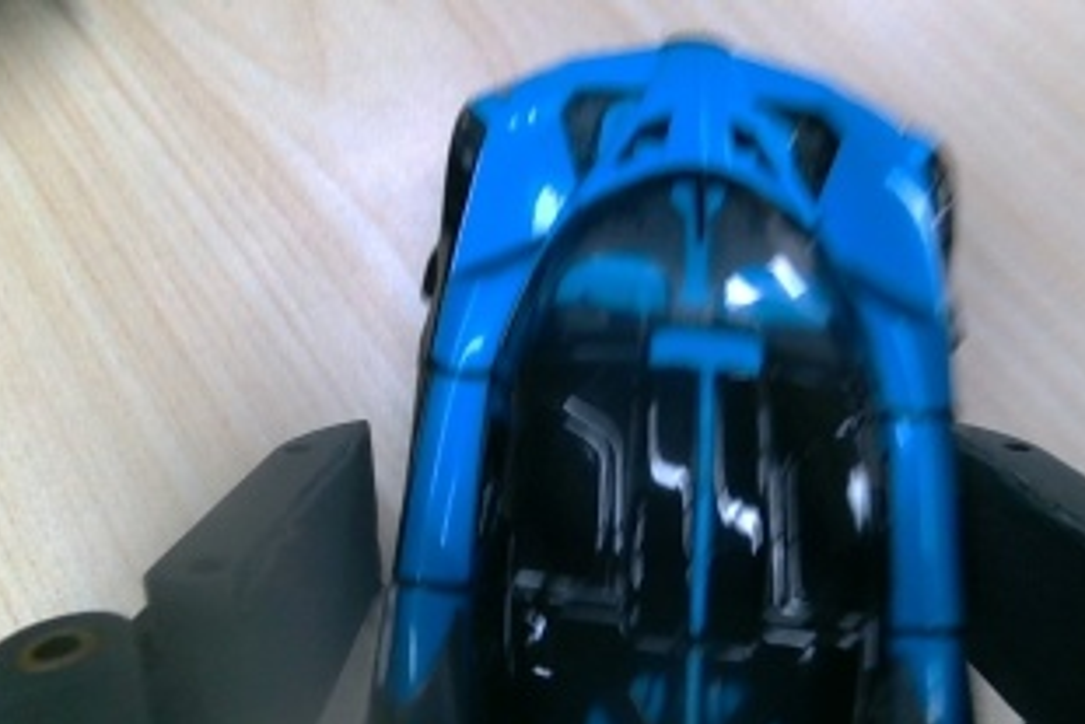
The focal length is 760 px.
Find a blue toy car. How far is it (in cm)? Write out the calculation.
Pixel: (677, 218)
Edge pixels: (414, 437), (946, 437)
Apparent size = 946 - 414 = 532 px
Actual size ≈ 5.4 cm
Depth = focal length · actual size / apparent size = 760 · 5.4 / 532 = 7.7 cm
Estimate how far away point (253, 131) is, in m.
0.130
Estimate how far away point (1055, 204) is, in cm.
12.7
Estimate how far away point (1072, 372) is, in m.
0.117
